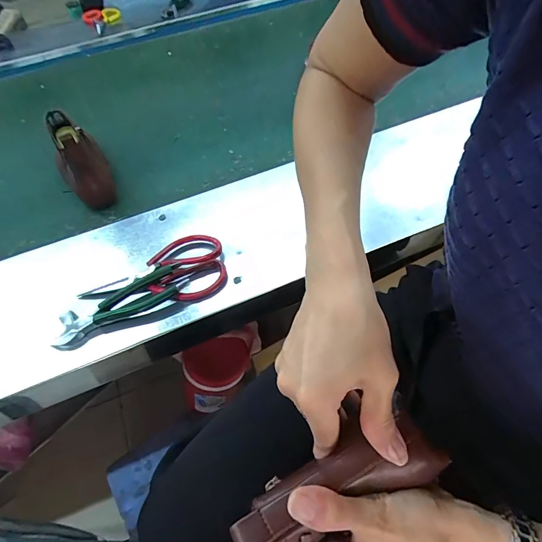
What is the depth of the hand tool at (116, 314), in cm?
48.0
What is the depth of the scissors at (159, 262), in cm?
50.6
